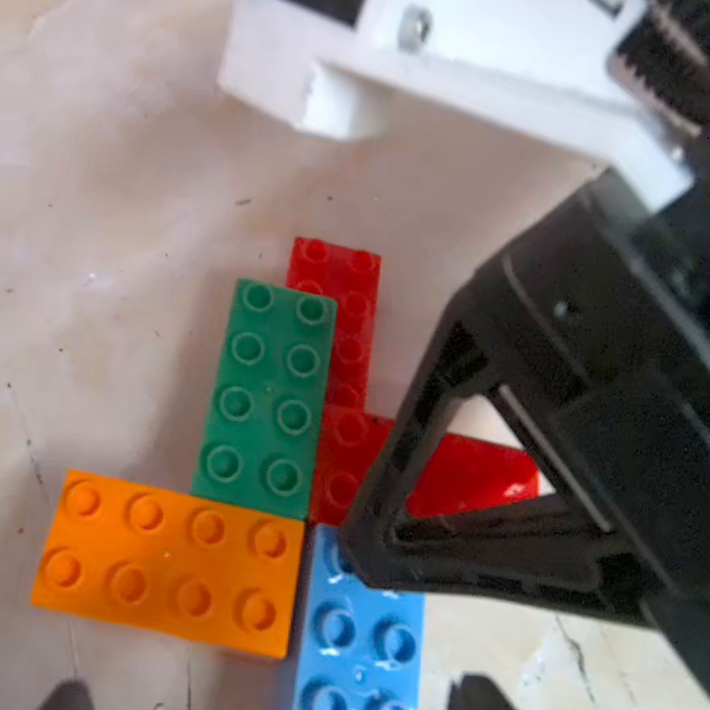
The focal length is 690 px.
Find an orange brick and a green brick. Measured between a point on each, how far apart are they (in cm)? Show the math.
Orange brick: pixel (172, 562), depth ≈ 17.1 cm
Green brick: pixel (261, 434), depth ≈ 18.6 cm
Offset in the image plane ≈ 3.5 cm
Depth offset = 18.6 − 17.1 = 1.5 cm
Total distance = √(offset in the image plane² + depth offset²) = √(3.5² + 1.5²) = 3.8 cm
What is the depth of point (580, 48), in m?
0.114
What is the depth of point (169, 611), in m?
0.166
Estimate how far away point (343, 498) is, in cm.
18.0
